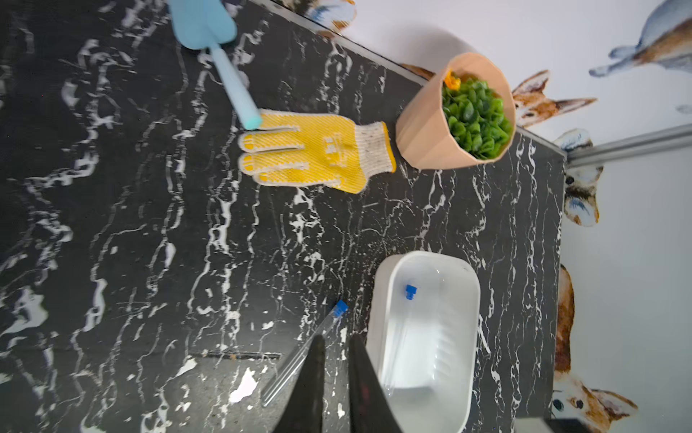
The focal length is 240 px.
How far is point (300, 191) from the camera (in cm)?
35.0
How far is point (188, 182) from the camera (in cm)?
30.1
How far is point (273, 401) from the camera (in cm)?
32.1
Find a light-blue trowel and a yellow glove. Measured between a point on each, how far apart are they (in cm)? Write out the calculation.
Light-blue trowel: at (205, 27), depth: about 30.4 cm
Yellow glove: at (304, 149), depth: about 33.8 cm
Difference across the image: about 18.0 cm
Depth difference = 33.8 - 30.4 = 3.4 cm
Straight-line distance = sqrt(difference across the image^2 + depth difference^2) = sqrt(18.0^2 + 3.4^2) = 18.3 cm
